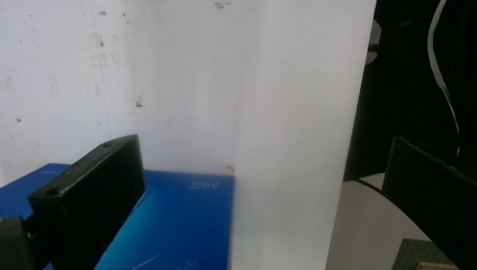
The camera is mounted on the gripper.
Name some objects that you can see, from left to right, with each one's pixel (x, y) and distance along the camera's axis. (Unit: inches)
- blue box: [181, 221], 8.8 in
- white cable: [437, 74], 13.8 in

